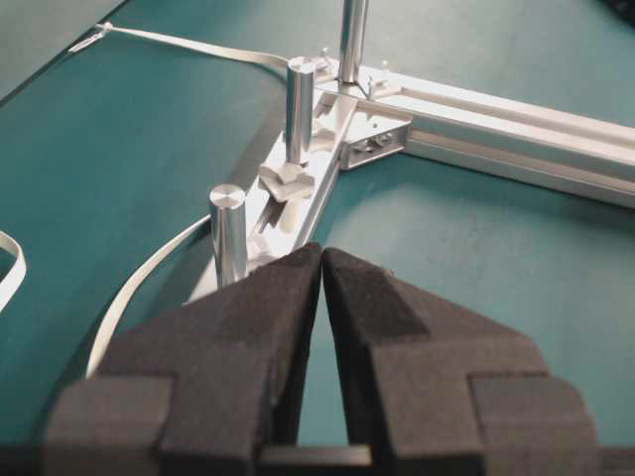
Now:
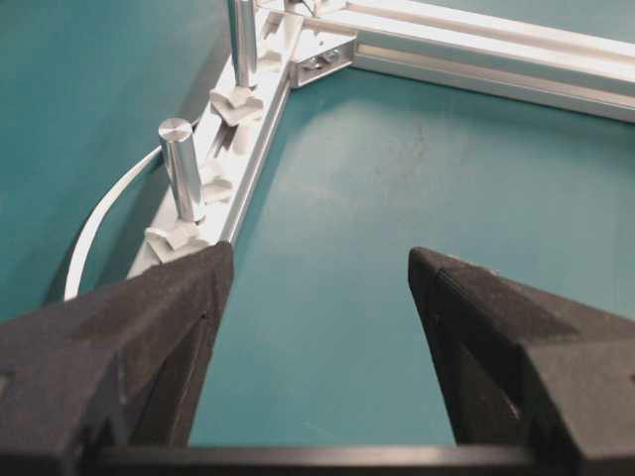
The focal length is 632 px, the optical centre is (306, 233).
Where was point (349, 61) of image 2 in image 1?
[401, 147]
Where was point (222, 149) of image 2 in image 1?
[268, 226]
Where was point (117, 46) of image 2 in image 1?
[164, 120]
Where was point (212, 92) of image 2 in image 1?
[262, 166]
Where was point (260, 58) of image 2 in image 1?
[313, 135]
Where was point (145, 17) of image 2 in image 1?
[194, 94]
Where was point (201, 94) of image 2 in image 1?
[248, 171]
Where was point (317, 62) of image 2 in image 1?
[368, 146]
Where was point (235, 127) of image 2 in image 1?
[283, 203]
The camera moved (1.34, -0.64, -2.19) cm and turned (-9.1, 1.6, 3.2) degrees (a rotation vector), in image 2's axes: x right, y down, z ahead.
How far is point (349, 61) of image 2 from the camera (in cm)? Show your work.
In image 1: (401, 147)
Lens distortion: small
With the camera's turn undone = (401, 147) rotated by (9.1, -1.6, -3.2) degrees = (378, 37)
Disparity in x = 378 - 349 = 29 px
Pixels from centre = 378 - 306 = 72 px
Depth = (focal length * move right - pixels from centre * move ahead) / disparity = (632 * 1.34 - 72 * (-2.19)) / 29 = (846.88 - (-157.68)) / 29 = 1004.56 / 29 = 34.6 cm
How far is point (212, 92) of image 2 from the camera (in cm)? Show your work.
In image 1: (262, 166)
Lens distortion: small
With the camera's turn undone = (262, 166) rotated by (9.1, -1.6, -3.2) degrees = (236, 65)
Disparity in y = 65 - 92 = -27 px
Pixels from centre = 65 - 233 = -168 px
Depth = (focal length * move down - pixels from centre * move ahead) / disparity = (632 * (-0.64) - (-168) * (-2.19)) / (-27) = (-404.48 - 367.92) / (-27) = -772.4 / (-27) = 28.6 cm
